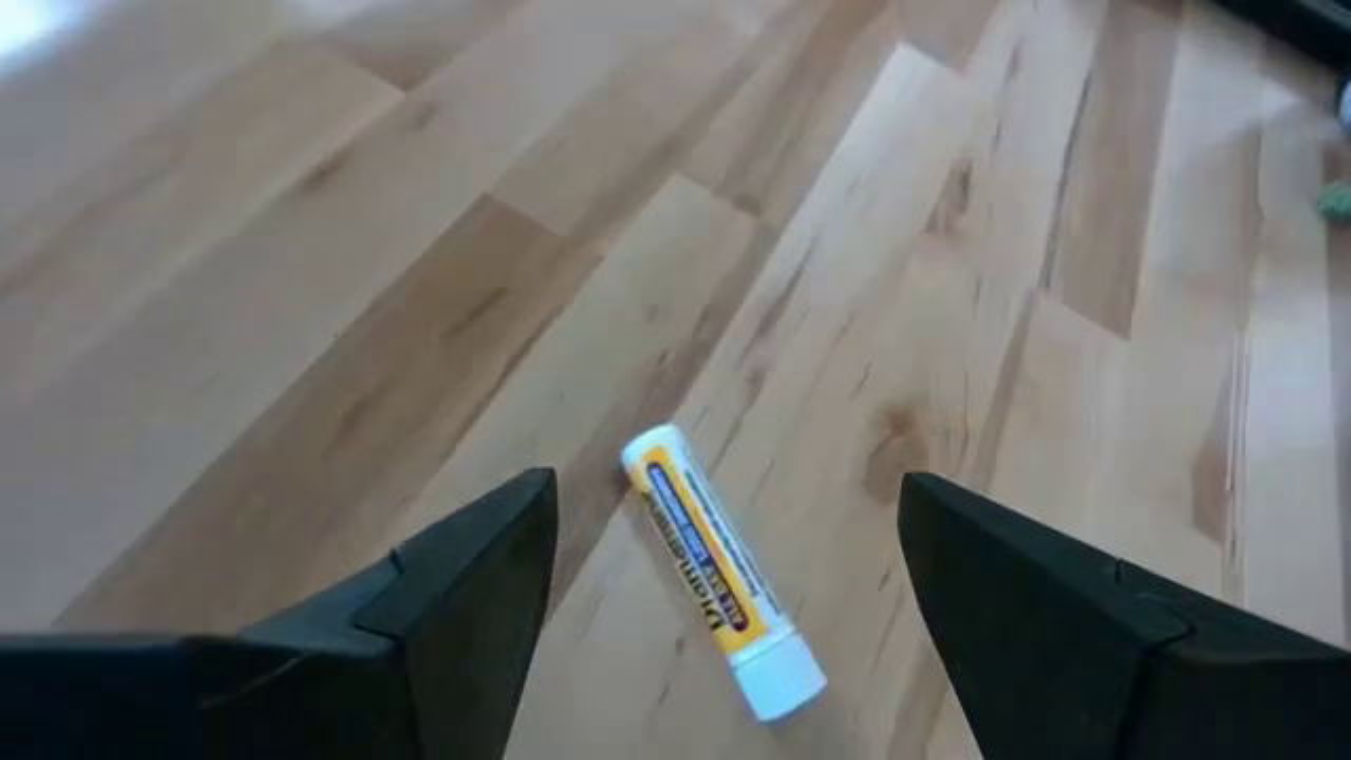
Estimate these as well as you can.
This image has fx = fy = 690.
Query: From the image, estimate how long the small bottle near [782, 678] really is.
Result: 3.0 inches.
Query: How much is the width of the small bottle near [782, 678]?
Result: 0.7 inches.
